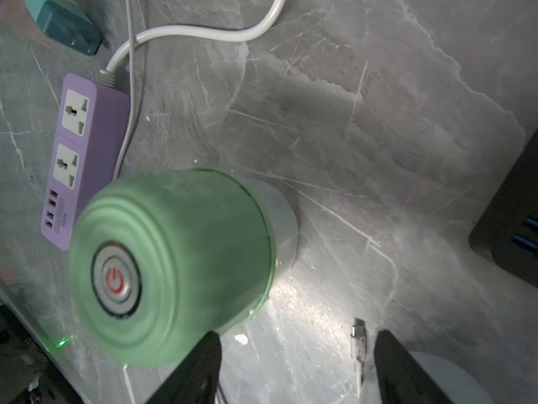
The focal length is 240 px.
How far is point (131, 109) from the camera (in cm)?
23.2
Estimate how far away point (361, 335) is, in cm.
17.3
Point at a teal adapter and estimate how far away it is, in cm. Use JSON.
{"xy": [63, 21], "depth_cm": 22.2}
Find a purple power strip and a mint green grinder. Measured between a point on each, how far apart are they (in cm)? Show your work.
Purple power strip: pixel (93, 107), depth ≈ 21.6 cm
Mint green grinder: pixel (174, 260), depth ≈ 8.8 cm
Offset across the image ≈ 17.1 cm
Depth offset = 21.6 − 8.8 = 12.8 cm
Total distance = √(offset across the image² + depth offset²) = √(17.1² + 12.8²) = 21.4 cm
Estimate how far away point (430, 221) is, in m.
0.16
